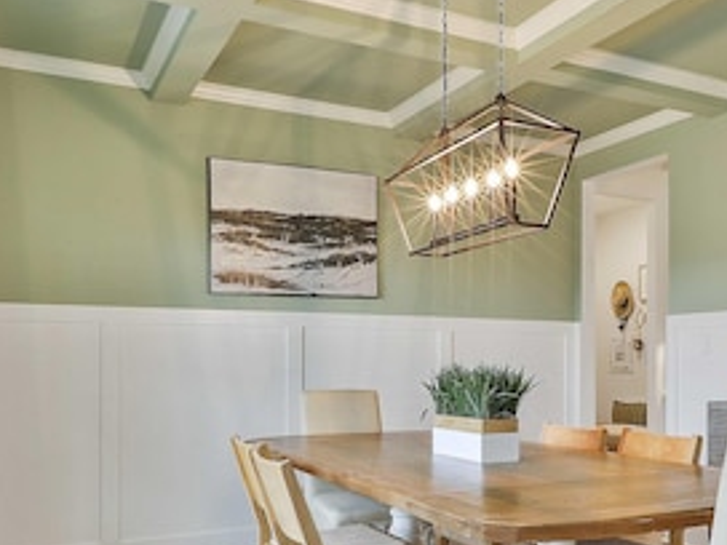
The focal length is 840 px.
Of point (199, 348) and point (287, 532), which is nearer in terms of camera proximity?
point (287, 532)

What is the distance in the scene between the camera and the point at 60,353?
460 centimetres

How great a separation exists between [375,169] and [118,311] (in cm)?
175

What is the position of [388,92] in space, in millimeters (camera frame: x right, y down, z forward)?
(178, -1013, 5015)

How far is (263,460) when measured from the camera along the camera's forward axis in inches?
96.6

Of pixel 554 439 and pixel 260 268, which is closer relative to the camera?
pixel 554 439

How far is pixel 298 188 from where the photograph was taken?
17.0 ft

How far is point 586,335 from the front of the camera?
572cm

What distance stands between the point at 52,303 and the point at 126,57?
131 centimetres

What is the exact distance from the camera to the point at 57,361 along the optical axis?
4.60 m

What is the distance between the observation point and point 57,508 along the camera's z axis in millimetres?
4492

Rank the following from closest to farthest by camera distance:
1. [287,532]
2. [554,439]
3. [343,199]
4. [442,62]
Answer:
[287,532], [554,439], [442,62], [343,199]

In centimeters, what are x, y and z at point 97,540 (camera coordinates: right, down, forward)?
(-137, 143, 453)

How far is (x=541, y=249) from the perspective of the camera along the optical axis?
5.76 m

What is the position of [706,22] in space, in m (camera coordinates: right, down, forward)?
(1.57, -1.13, 3.77)

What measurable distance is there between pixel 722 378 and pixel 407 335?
6.37 ft

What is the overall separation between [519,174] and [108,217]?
8.84 feet

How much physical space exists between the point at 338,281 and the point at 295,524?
291cm

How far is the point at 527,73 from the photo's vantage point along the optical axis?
416 centimetres

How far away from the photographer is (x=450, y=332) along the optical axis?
5.40 meters

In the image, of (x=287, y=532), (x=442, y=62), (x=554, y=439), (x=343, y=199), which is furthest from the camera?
(x=343, y=199)

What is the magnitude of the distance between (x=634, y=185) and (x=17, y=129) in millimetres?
4544

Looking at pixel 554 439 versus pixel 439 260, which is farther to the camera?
pixel 439 260
